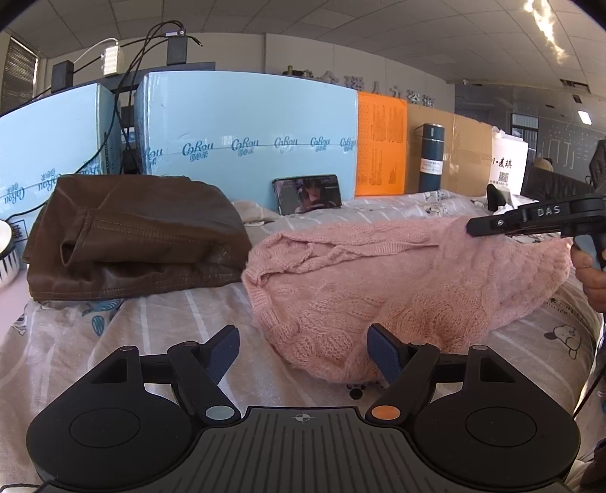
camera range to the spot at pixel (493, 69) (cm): 326
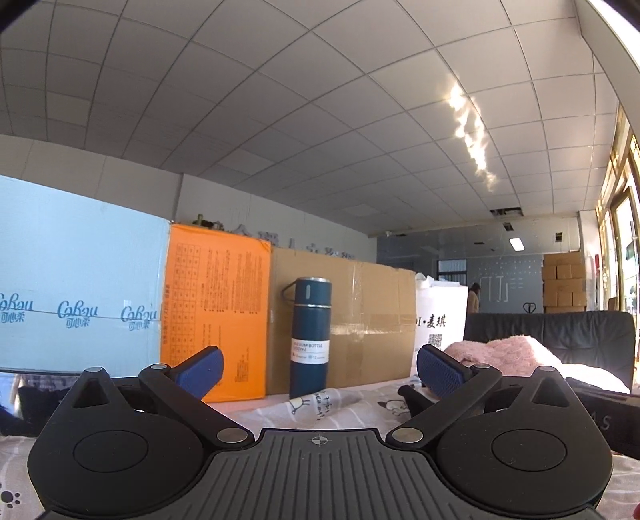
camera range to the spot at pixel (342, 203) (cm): 483
